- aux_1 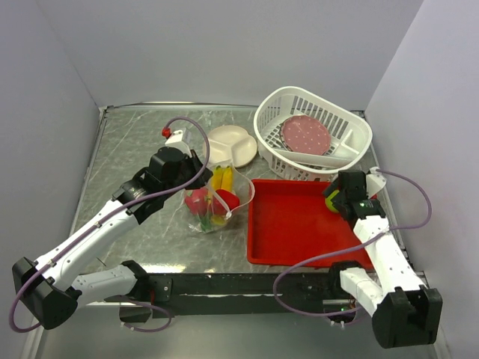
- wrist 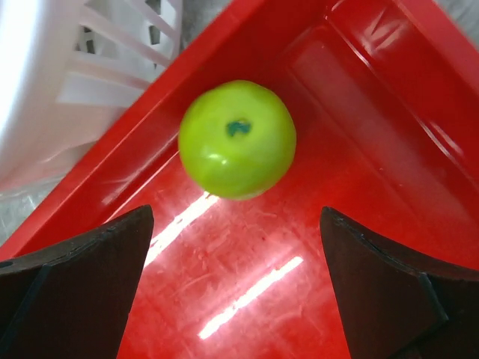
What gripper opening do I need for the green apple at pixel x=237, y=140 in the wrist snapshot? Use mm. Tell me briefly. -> About 74 millimeters across.
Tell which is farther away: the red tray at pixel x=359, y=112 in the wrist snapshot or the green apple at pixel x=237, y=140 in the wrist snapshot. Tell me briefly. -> My answer is the red tray.
